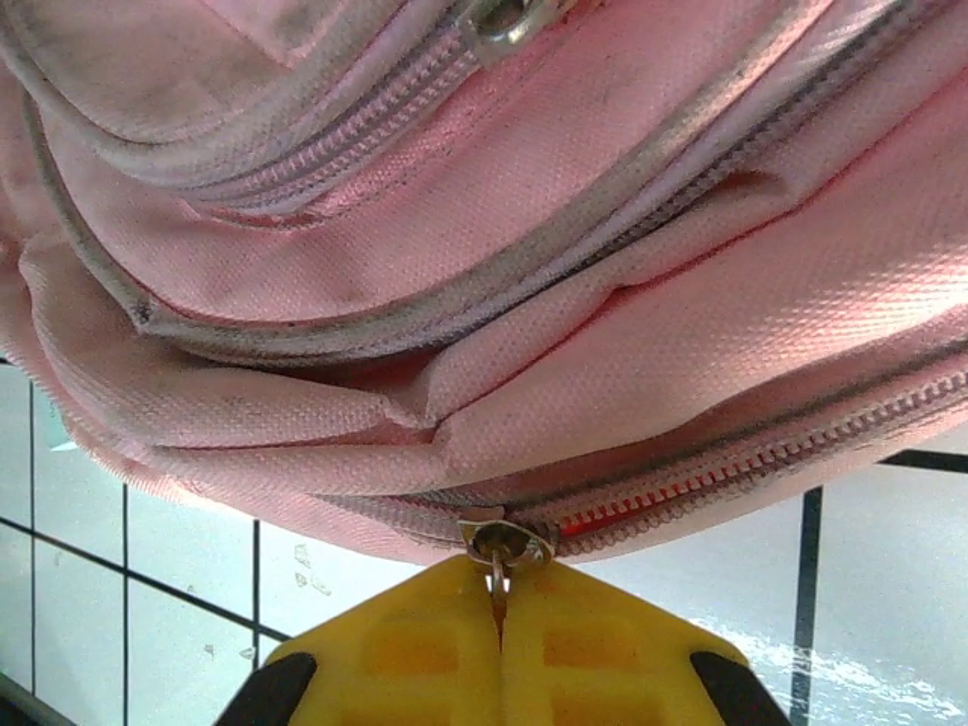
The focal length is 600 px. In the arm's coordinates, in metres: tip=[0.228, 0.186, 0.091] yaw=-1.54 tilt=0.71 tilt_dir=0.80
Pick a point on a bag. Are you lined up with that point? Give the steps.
Bag: pixel (602, 273)
Spot straight below the gripper: (648, 500)
Gap right in the picture ≈ 0.021 m (measured parallel to the ground, though from here the point appears left of the landing spot)
Gap up in the picture ≈ 0.045 m
Picture right, in the arm's axes = (cos(yaw), sin(yaw)) = (cos(-1.54), sin(-1.54)) = (0.031, -1.000)
Picture up, in the arm's axes = (-sin(yaw), cos(yaw)) = (1.000, 0.031)
Move = gap right · picture right + gap up · picture up = 0.021 · (0.031, -1.000) + 0.045 · (1.000, 0.031) = (0.046, -0.020) m
Goal = tip + move = (0.228, 0.186) + (0.046, -0.020) = (0.274, 0.166) m
Distance to move = √(0.046² + (-0.020)²) = 0.050 m
Lined up (within 0.02 m)? 0.050 ≥ 0.02, so no
